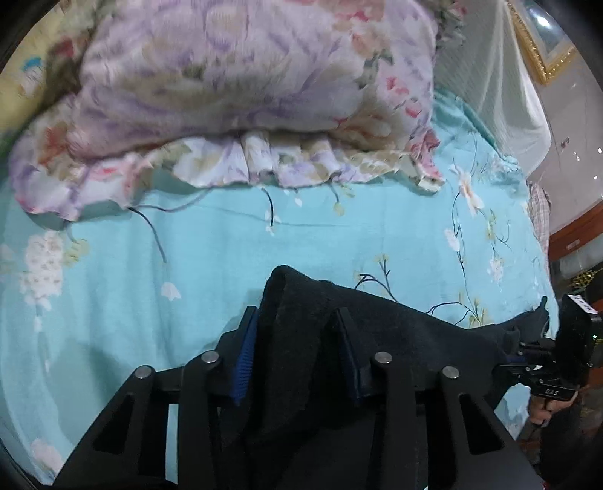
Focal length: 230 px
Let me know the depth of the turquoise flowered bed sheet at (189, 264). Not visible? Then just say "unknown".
129 mm from the camera.
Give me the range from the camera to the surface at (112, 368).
88 mm, roughly.
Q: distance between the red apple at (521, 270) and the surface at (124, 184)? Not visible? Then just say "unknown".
unknown
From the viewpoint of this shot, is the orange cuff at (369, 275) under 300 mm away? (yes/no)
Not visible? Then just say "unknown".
unknown
